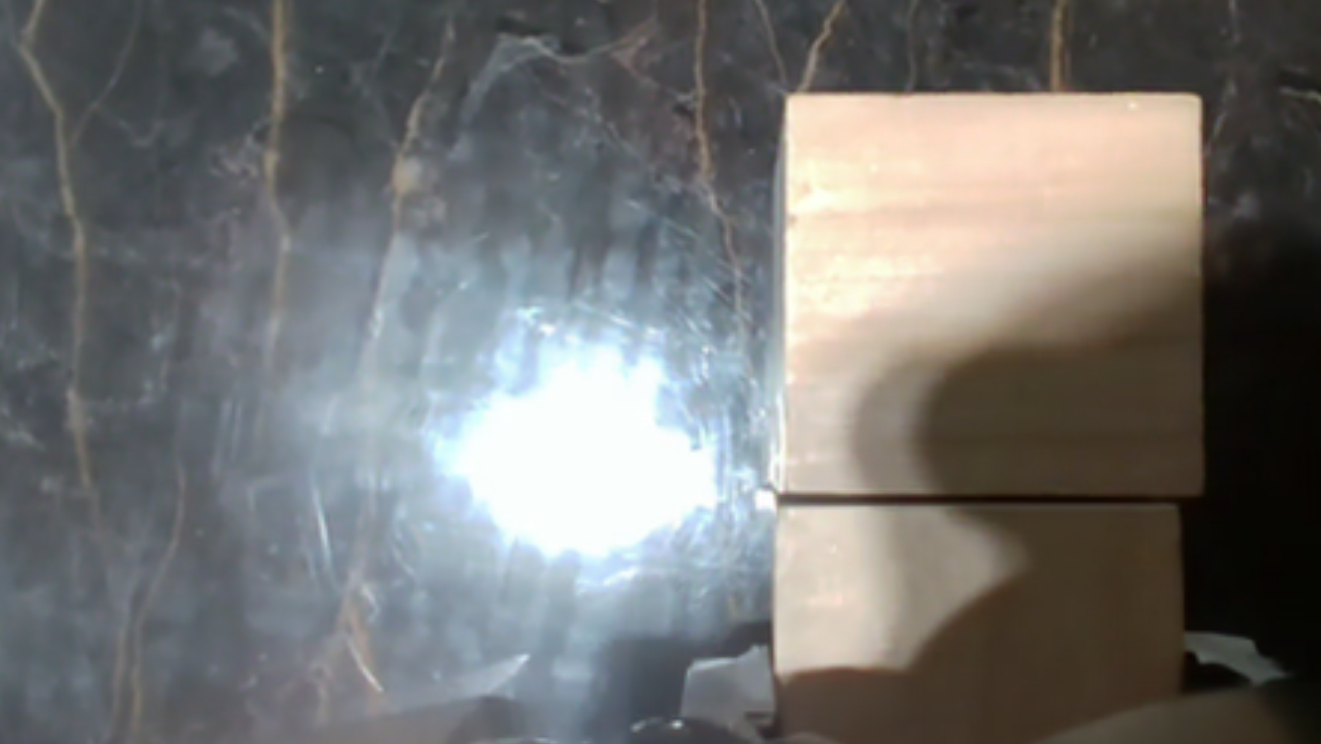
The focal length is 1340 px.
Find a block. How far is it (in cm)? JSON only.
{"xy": [989, 212], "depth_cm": 19.6}
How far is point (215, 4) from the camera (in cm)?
25.6
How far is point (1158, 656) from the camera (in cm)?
19.1
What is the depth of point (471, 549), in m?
0.25
